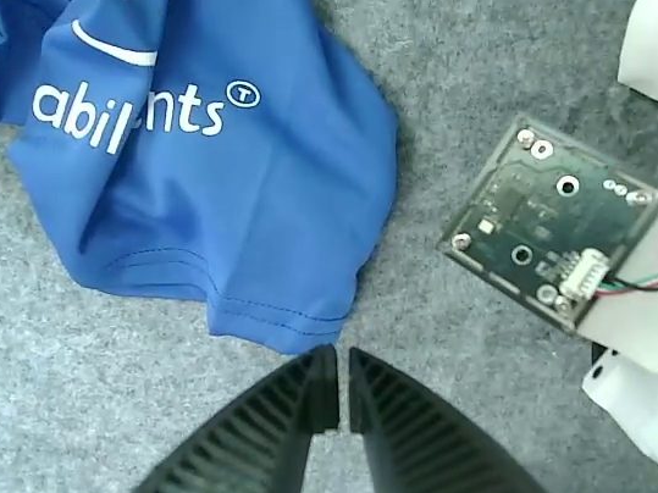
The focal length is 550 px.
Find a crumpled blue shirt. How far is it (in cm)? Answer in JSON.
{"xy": [216, 161], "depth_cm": 19.6}
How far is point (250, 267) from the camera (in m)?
0.200
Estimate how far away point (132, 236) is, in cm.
22.5
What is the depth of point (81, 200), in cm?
20.0
